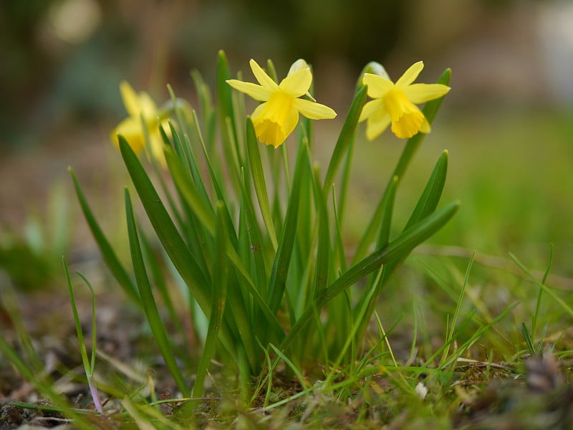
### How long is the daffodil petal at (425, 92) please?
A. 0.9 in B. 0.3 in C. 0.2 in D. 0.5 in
A.

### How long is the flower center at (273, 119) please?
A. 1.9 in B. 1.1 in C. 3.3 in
B.

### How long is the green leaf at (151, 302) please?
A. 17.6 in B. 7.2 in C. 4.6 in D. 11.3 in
C.

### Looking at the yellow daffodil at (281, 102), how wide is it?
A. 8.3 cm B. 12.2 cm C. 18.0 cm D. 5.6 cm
D.

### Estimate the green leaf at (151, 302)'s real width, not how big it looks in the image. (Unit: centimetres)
0.6 cm

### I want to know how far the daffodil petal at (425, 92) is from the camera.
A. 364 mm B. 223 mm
A.

